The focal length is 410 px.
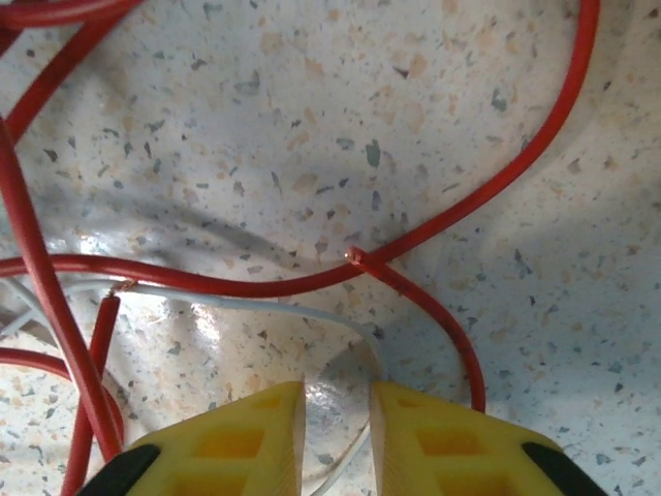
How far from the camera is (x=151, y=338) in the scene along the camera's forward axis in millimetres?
90

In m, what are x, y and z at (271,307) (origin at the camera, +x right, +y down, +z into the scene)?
(-0.013, 0.012, 0.089)

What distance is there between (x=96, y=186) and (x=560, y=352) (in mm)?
108

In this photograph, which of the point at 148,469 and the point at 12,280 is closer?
the point at 148,469

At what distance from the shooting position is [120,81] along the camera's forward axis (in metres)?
0.075

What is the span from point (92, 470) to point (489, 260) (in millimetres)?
108

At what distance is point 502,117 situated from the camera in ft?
0.260

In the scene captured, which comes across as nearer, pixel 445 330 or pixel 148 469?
pixel 148 469

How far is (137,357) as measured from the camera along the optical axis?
91 mm

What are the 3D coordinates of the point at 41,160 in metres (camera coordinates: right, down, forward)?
(-0.057, -0.018, 0.079)

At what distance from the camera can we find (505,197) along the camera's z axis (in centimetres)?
8.4

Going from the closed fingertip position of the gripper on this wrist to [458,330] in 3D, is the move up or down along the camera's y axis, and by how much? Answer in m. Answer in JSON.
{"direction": "up", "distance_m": 0.017}

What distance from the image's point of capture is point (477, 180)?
82mm

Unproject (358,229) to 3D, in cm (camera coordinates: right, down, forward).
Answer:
(0.6, -0.5, 8.5)

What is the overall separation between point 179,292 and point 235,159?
0.103 ft

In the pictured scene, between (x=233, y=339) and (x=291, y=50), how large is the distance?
0.061 meters

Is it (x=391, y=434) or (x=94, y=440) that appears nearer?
(x=391, y=434)

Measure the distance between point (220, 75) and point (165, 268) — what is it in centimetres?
4.0

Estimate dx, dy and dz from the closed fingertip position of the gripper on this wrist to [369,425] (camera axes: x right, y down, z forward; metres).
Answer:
(0.008, 0.007, 0.004)

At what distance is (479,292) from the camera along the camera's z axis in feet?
0.293

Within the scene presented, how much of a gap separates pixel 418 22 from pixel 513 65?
0.066 feet

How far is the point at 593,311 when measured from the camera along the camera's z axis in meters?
0.091

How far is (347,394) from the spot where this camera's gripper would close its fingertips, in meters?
0.003

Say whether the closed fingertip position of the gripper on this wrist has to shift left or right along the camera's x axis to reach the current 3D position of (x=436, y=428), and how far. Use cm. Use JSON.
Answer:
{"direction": "right", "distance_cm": 1.7}

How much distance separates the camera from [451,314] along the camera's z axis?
0.090 metres
